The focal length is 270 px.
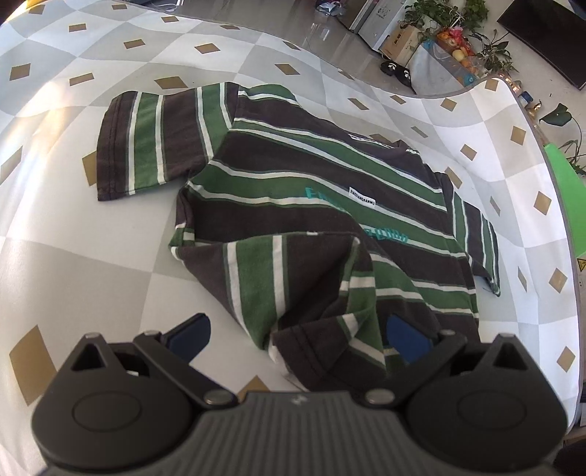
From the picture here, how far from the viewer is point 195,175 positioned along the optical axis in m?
0.221

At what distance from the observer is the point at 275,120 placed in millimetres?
290

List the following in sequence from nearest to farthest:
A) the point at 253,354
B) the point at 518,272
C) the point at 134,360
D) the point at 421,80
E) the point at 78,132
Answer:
1. the point at 134,360
2. the point at 253,354
3. the point at 78,132
4. the point at 518,272
5. the point at 421,80

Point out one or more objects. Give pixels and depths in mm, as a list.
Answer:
- T-shirt [293, 182]: 259 mm

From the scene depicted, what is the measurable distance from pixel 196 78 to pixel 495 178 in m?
0.721

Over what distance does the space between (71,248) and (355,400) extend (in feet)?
0.724

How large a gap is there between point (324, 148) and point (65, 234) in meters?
0.284

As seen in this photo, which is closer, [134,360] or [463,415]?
[463,415]

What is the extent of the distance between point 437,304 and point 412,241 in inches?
3.17

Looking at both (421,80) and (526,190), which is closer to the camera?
(526,190)

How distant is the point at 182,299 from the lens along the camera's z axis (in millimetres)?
184

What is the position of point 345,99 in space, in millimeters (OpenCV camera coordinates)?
(100, -327, 513)

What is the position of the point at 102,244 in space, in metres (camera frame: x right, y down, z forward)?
(-0.154, -0.007, 0.173)

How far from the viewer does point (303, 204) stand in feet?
0.831

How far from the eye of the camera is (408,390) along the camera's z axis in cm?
6.2

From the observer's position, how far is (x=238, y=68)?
0.397 m

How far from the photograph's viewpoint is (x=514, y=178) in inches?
20.65

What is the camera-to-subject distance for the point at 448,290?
0.291 metres
